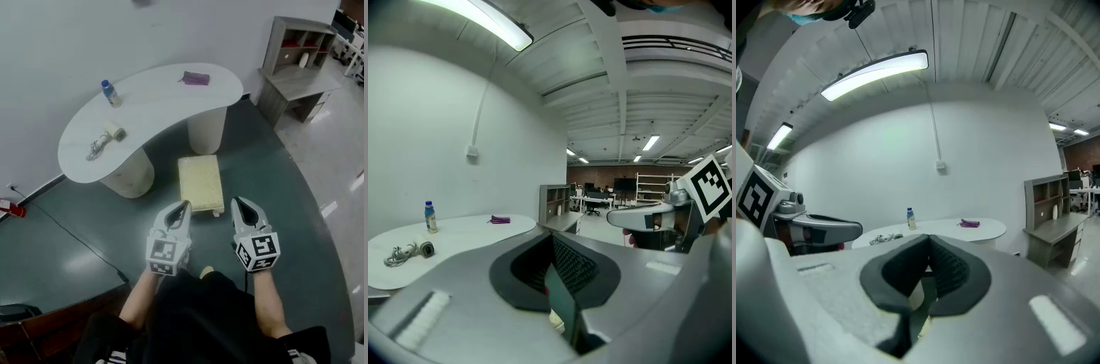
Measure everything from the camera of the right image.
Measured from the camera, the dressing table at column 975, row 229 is 68.9 cm away.
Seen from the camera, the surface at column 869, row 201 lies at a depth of 125.7 cm.
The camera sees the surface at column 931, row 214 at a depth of 112.1 cm.
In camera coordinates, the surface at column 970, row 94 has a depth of 109.5 cm.
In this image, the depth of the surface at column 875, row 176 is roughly 125.6 cm.
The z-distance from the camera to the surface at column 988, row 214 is 100.7 cm.
